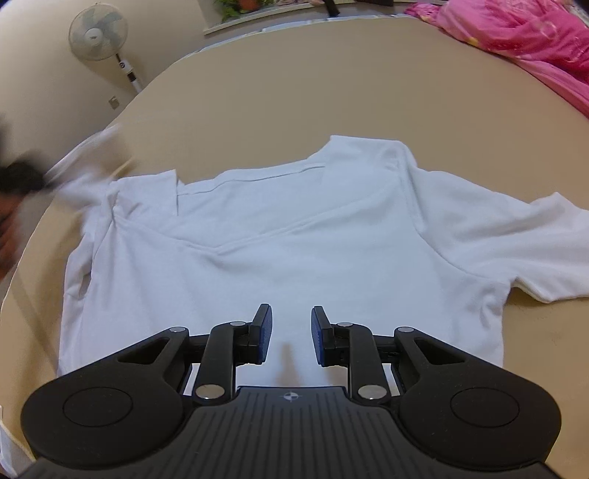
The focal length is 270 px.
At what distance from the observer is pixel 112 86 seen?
1.50 metres

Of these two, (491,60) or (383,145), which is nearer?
(383,145)

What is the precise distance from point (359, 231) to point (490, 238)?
130 millimetres

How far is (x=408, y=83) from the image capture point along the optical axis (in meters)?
0.44

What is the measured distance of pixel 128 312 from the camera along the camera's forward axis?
252 millimetres

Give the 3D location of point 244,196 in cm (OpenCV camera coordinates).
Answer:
(-5.8, -6.1, 32.3)

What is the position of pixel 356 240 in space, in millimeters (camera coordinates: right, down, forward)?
(57, -7, 244)

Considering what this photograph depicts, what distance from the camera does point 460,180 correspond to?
0.24 metres

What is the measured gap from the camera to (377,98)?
1.366 ft

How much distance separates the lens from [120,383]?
5.3cm

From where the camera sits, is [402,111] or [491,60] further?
[491,60]

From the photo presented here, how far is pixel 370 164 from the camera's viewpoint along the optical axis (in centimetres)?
29.7

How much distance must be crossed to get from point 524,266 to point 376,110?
1.062 ft

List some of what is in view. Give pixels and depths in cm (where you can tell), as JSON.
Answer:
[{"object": "standing fan", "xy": [98, 31]}, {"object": "tan table", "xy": [294, 92], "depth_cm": 48.5}, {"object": "white short-sleeved shirt", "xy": [294, 228], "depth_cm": 27.0}]

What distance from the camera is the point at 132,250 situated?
30.6 centimetres

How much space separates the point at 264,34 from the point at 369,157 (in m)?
1.10

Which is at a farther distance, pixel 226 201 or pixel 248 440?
pixel 226 201

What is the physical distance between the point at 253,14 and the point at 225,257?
6.475ft
